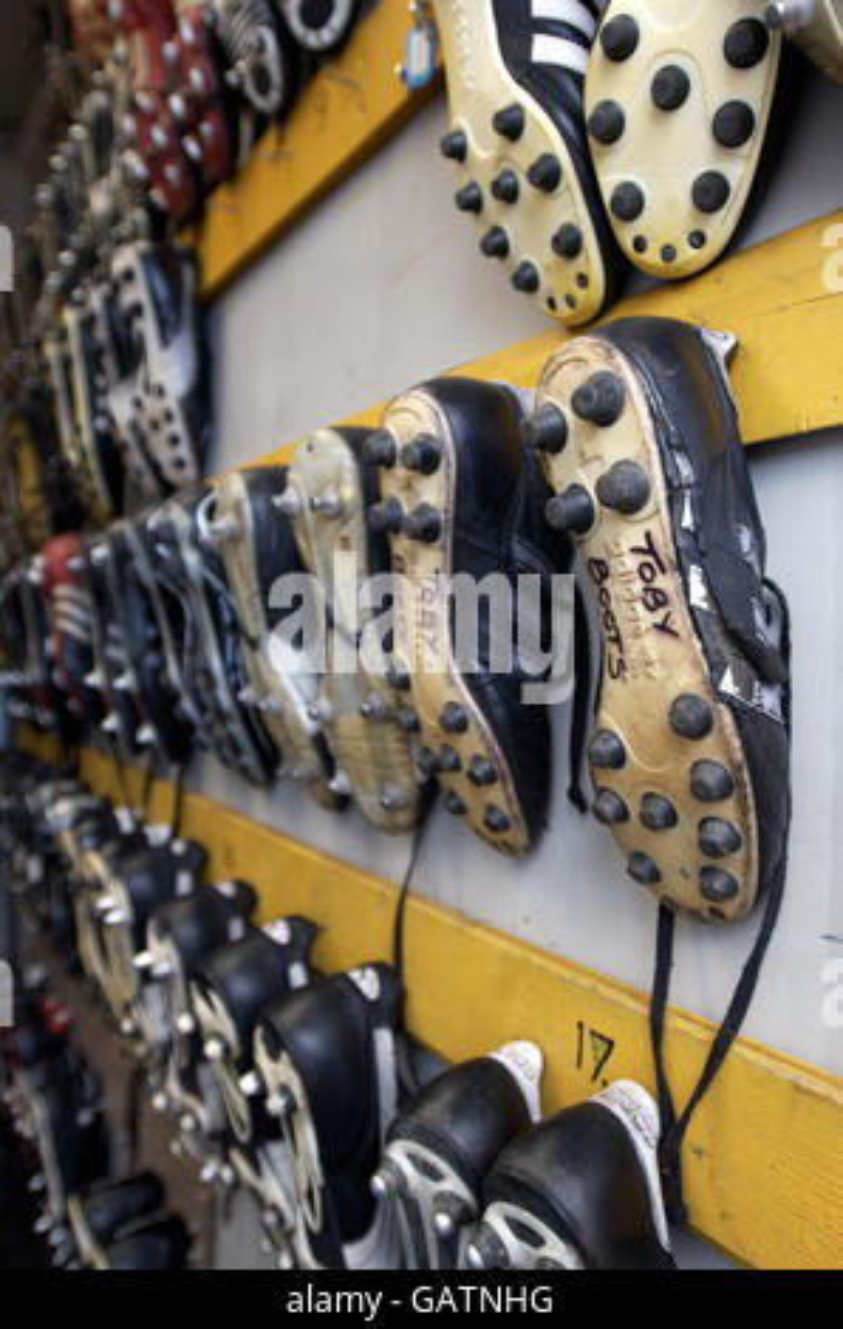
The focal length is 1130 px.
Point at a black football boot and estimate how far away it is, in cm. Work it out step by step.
Position in the image: (674, 609)
Edges: (629, 320), (725, 920)
Apparent size = √((725 − 629)² + (920 − 320)²) = 608 px
True size ≈ 28.0 cm
Distance from the camera = focal length × true size / apparent size = 1130 × 28.0 / 608 = 52.0 cm
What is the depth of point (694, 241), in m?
0.549
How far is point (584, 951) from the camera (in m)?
0.691
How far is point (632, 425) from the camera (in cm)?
50.4
